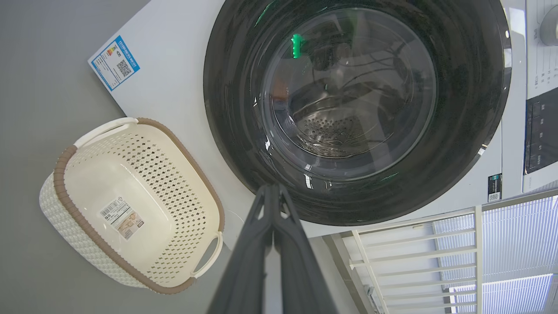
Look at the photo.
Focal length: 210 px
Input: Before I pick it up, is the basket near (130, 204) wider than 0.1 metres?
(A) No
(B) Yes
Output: B
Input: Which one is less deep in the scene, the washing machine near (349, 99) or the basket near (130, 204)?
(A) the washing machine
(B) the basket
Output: A
